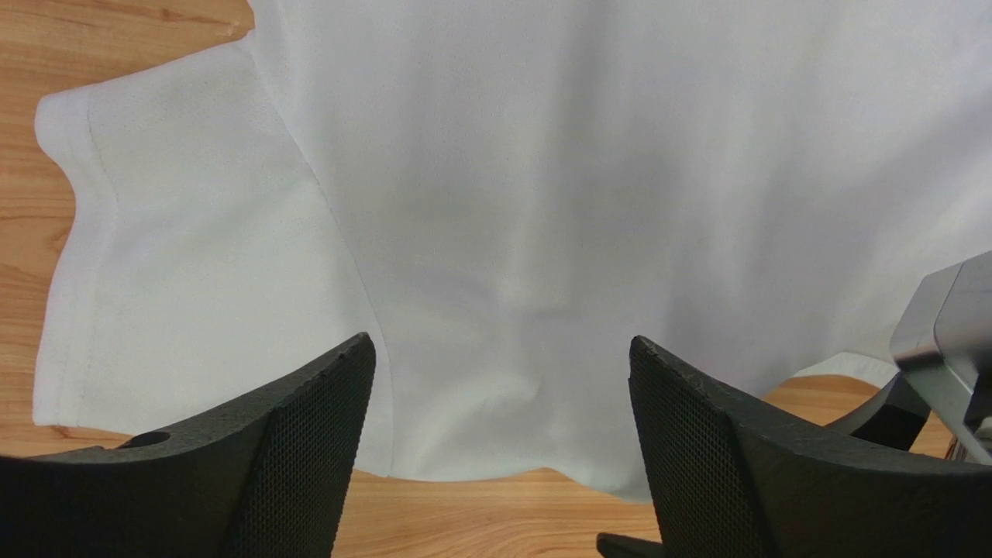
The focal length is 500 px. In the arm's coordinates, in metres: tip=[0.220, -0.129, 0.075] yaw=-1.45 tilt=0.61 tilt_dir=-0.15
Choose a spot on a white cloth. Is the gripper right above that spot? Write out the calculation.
White cloth: pixel (508, 183)
Spot straight below the gripper: (471, 281)
Error right in the image ≈ 0.015 m
Error up in the image ≈ 0.041 m
Image right, in the arm's axes = (cos(yaw), sin(yaw)) = (cos(-1.45), sin(-1.45)) = (0.121, -0.993)
Image up, in the arm's axes = (-sin(yaw), cos(yaw)) = (0.993, 0.121)
Move = error right · image right + error up · image up = 0.015 · (0.121, -0.993) + 0.041 · (0.993, 0.121) = (0.043, -0.010) m
New position = tip + move = (0.220, -0.129) + (0.043, -0.010) = (0.263, -0.139) m
Distance to move = √(0.043² + (-0.010)²) = 0.044 m
Lined up (within 0.02 m)? 0.044 ≥ 0.02, so no
